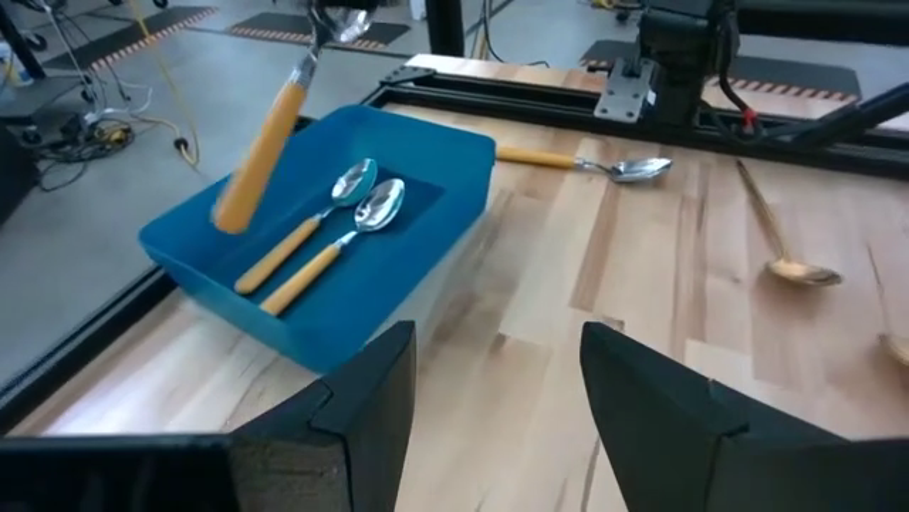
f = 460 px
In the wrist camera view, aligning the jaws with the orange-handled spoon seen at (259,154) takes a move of 0.128 meters to the left and 0.022 meters up.
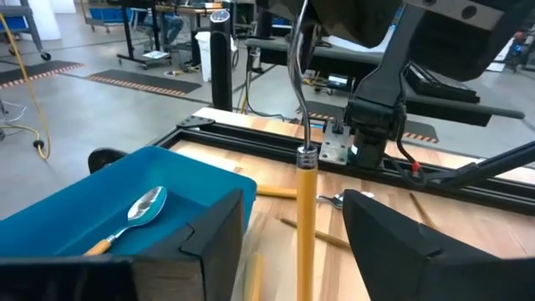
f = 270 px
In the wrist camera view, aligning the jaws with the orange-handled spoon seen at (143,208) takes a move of 0.174 meters to the left and 0.130 meters down.
